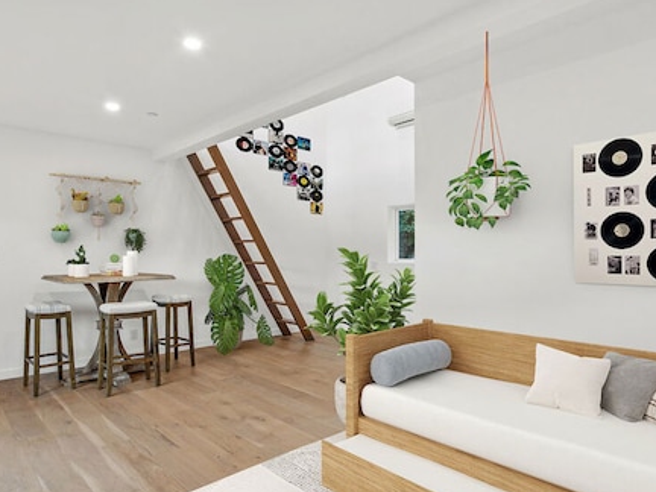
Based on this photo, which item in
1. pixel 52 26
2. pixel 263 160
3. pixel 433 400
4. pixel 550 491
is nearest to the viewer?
pixel 550 491

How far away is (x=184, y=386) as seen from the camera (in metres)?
4.02

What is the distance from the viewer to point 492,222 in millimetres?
2700

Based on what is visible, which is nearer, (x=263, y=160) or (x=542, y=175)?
(x=542, y=175)

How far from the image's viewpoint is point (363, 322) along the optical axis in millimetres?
2869

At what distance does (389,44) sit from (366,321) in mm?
1753

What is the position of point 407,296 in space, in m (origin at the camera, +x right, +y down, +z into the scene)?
(0.53, 0.34, 2.97)

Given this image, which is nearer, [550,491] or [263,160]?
[550,491]

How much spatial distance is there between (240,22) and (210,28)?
196 millimetres

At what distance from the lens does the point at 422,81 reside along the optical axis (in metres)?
3.23

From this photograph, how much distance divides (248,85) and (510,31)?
1.94 meters

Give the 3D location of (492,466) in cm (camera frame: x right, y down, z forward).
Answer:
(68, 91, 179)

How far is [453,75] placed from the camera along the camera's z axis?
10.0 feet

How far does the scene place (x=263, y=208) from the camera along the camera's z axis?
6.29m

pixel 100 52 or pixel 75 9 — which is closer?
pixel 75 9

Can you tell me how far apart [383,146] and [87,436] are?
4901 millimetres

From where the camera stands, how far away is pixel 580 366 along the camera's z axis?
2.02 metres

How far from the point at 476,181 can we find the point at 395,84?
403 cm

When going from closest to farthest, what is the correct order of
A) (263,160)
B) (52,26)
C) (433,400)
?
(433,400) → (52,26) → (263,160)

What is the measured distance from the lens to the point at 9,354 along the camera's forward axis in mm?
4372

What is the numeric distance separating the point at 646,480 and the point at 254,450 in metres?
2.04

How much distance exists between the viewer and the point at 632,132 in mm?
2331

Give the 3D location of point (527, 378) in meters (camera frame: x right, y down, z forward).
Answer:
(1.09, 0.73, 2.39)
